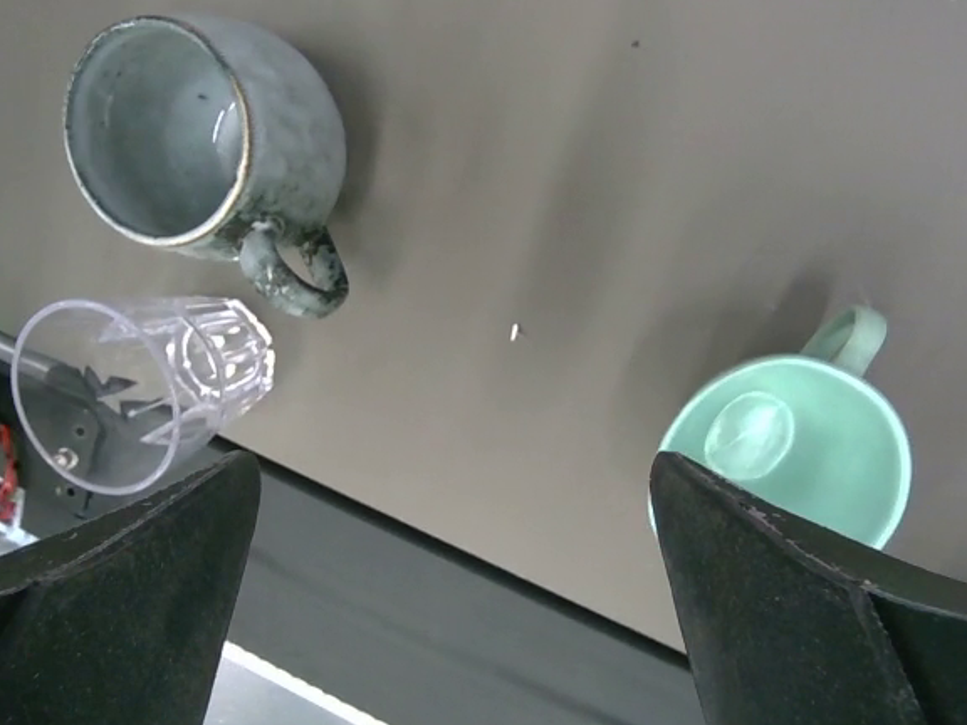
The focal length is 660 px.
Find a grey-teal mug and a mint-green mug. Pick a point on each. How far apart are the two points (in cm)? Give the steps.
Grey-teal mug: at (183, 126), depth ≈ 30.8 cm
Mint-green mug: at (798, 447), depth ≈ 28.2 cm
Difference across the image ≈ 31.4 cm
Depth difference = 30.8 - 28.2 = 2.6 cm
Distance = √(difference across the image² + depth difference²) = √(31.4² + 2.6²) = 31.5 cm
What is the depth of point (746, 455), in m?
0.29
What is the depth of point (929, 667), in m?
0.06
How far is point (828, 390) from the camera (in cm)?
24.1
